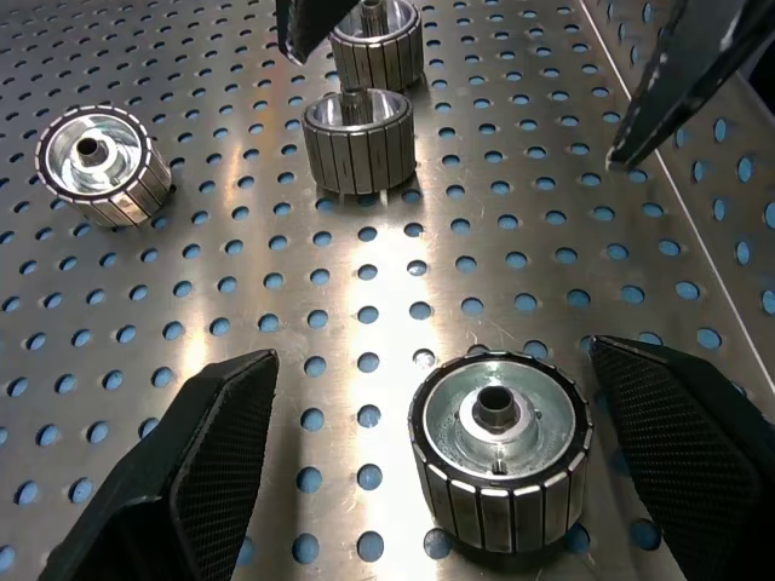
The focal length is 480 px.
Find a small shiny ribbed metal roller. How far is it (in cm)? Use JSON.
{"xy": [359, 130], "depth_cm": 13.8}
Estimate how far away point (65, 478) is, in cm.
11.4
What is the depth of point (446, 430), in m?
0.092
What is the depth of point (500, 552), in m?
0.095
